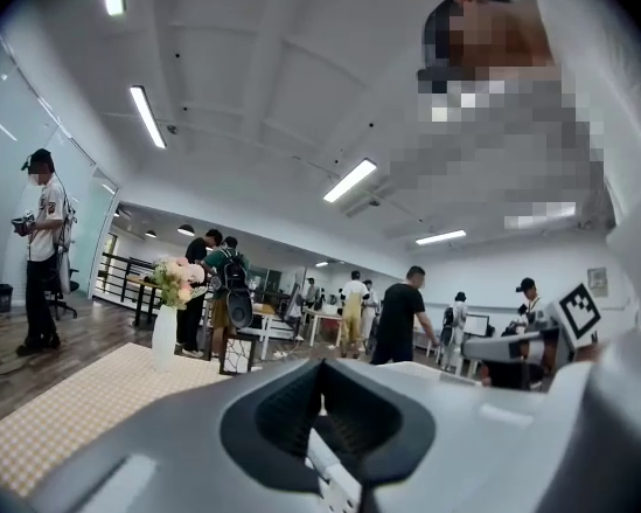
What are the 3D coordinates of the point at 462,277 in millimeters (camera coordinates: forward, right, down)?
(3858, 3703, 485)

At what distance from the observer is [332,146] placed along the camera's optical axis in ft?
9.16

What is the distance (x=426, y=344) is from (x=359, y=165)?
4623mm

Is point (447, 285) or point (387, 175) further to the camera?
point (447, 285)

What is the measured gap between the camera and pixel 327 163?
10.452 feet

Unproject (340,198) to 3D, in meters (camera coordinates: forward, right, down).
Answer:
(4.031, 0.464, -1.368)

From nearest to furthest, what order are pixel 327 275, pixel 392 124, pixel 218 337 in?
1. pixel 218 337
2. pixel 392 124
3. pixel 327 275

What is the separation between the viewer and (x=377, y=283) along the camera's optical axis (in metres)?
5.18

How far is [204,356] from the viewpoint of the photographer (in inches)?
68.70

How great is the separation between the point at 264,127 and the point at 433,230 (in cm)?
442.2

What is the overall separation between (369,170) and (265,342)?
269.7 centimetres

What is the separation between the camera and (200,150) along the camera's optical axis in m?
3.02

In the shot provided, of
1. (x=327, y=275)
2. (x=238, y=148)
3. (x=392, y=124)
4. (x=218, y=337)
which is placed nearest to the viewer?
(x=218, y=337)

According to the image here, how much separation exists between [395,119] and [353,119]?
591 millimetres

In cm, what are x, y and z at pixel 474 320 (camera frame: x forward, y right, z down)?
(284.0, 321.1, 126.8)

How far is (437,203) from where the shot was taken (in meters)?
3.29

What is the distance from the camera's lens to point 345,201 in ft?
13.46

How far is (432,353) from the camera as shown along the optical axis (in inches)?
148.89

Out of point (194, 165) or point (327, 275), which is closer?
point (194, 165)

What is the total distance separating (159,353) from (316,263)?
17.007 feet

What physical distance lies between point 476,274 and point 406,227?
85.75 inches

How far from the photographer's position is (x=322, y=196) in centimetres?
424.3

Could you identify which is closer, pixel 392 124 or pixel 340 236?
pixel 392 124
